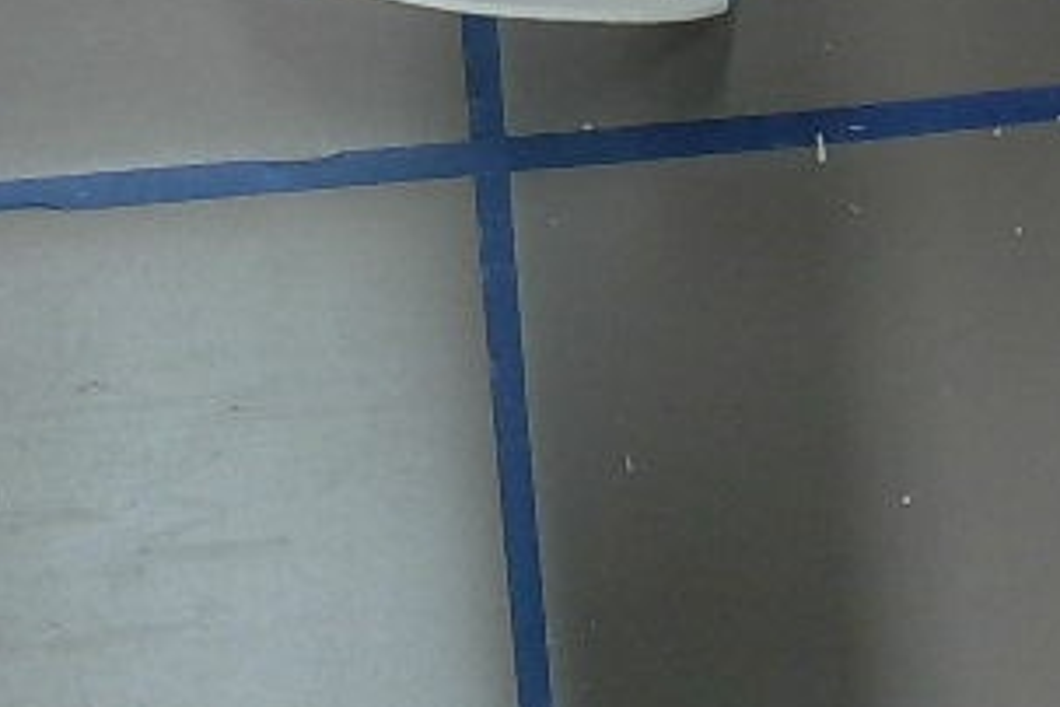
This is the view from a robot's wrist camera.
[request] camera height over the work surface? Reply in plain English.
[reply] It's 45.9 cm up.
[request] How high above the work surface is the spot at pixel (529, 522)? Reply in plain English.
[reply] It's 0.0 cm up.
